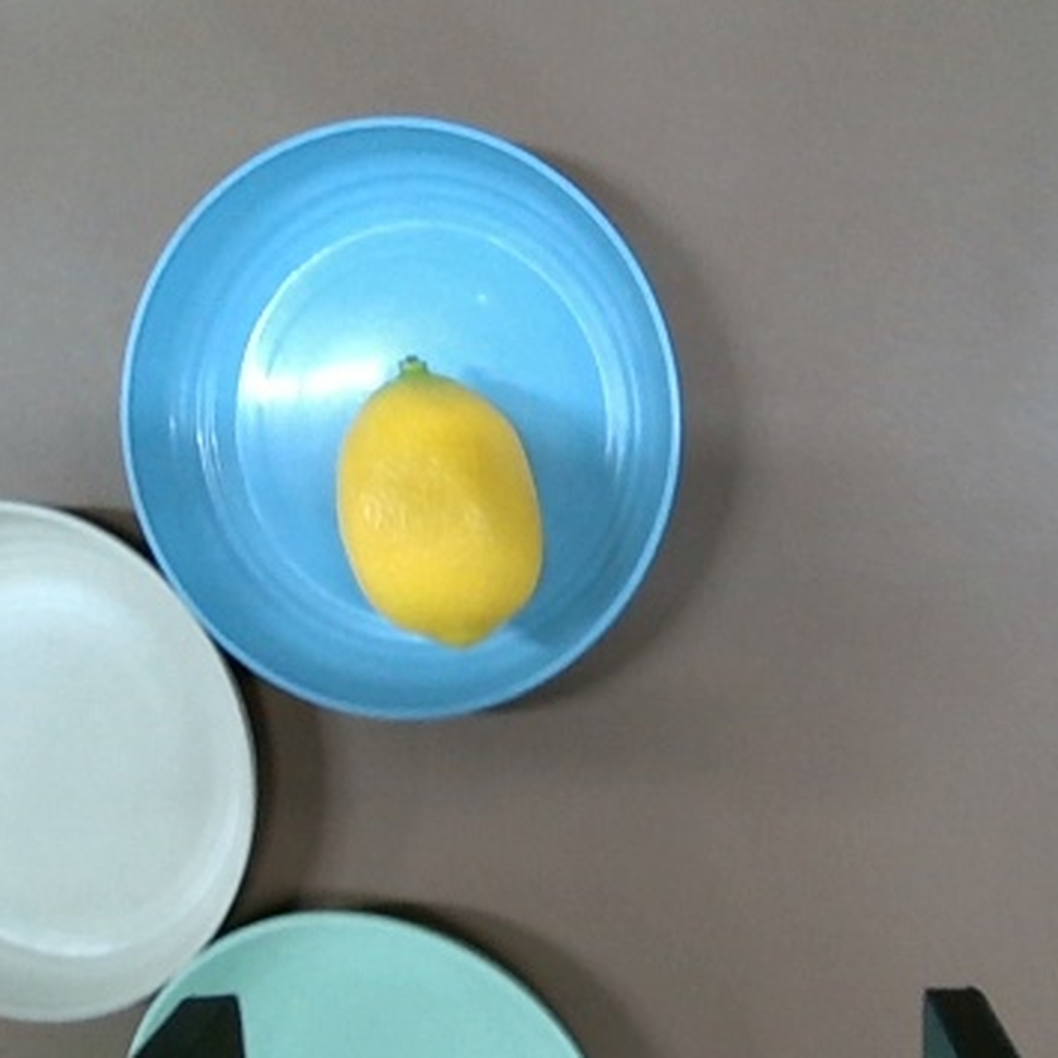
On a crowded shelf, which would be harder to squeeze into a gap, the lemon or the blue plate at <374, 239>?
the blue plate
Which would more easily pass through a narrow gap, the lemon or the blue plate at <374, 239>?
the lemon
